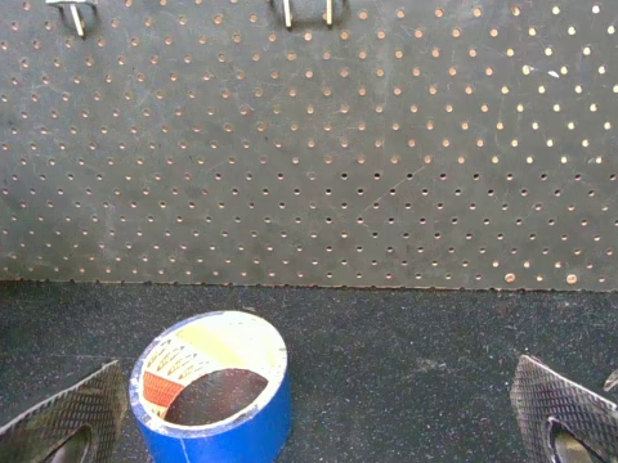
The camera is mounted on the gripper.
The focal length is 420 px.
(1) how far pixel column 213, row 81 from pixel column 198, row 369
(Unit: cm) A rough figure will do.
Solution: approximately 21 cm
(2) Quick one: depth of pixel column 510, row 290? (Unit: cm) A rough figure will do.
Solution: approximately 36 cm
(3) Measure pixel column 518, row 228 to pixel column 576, row 252, straight line. (Unit: cm) A rough figure will do.
Solution: approximately 5 cm
